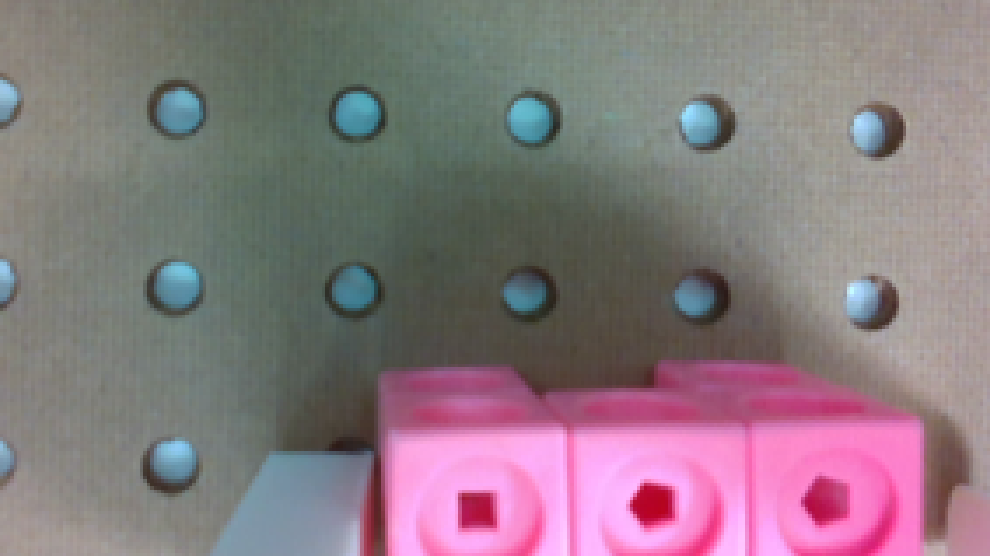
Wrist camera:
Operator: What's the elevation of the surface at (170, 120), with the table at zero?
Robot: Its height is 0.0 inches.
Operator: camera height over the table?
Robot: It's 6.1 inches up.
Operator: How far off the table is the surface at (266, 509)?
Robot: It's 1.0 inches up.
